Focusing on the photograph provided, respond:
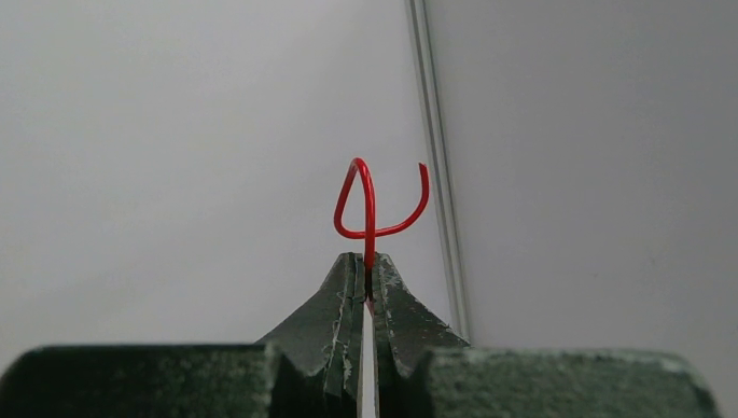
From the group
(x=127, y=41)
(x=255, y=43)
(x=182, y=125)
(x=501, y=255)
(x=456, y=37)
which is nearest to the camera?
(x=127, y=41)

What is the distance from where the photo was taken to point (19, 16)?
1.419ft

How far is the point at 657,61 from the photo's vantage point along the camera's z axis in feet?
1.988

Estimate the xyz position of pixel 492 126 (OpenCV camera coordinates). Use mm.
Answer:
(215, -143, 806)

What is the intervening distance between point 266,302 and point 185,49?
0.344 m

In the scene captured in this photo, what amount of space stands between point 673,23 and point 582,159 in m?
0.221

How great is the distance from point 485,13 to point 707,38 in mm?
307

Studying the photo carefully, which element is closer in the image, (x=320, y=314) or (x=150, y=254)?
(x=320, y=314)

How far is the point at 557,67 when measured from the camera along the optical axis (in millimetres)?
695

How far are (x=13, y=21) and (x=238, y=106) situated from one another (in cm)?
23.6

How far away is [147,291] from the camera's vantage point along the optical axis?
1.750ft

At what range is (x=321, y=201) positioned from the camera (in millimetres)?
712

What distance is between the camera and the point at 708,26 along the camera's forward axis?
1.827 feet

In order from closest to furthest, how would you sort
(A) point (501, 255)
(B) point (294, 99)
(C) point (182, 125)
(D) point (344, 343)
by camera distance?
(D) point (344, 343)
(C) point (182, 125)
(B) point (294, 99)
(A) point (501, 255)

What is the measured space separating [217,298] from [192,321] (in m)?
0.040

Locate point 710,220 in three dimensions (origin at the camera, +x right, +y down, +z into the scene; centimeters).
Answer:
(47.5, 1.6, 63.7)

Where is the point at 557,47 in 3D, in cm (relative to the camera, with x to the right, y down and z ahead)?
(27.9, -23.8, 68.4)

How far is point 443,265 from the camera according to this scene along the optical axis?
38.56 inches

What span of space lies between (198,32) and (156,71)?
0.071 metres

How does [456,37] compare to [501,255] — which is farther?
[501,255]

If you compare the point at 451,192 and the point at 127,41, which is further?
the point at 451,192

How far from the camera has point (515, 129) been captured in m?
0.781

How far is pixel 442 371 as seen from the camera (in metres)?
0.032
